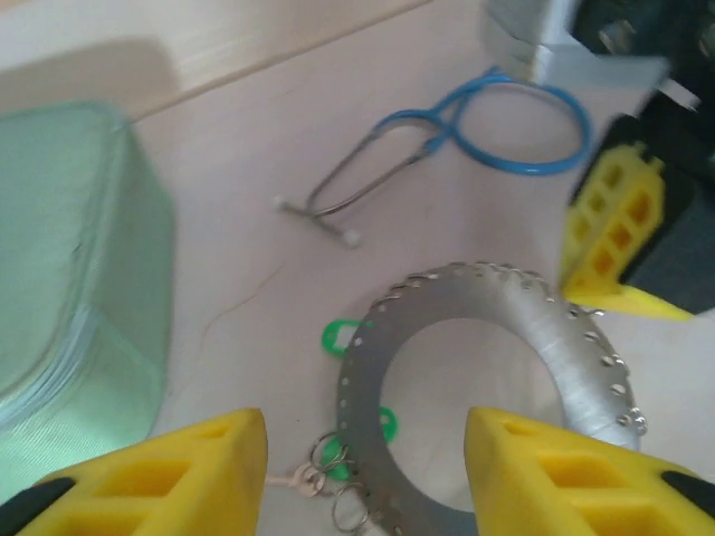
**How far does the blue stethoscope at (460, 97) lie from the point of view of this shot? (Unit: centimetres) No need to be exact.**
The estimated depth of the blue stethoscope at (460, 97) from the camera is 44 cm.

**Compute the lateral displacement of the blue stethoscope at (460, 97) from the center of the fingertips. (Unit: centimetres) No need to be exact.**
The side-to-side move that centers the gripper on the blue stethoscope at (460, 97) is 10 cm right.

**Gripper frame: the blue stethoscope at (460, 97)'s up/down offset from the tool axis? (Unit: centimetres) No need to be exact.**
The TCP, moving up or down in the tool frame to center on the blue stethoscope at (460, 97), needs to go 4 cm up.

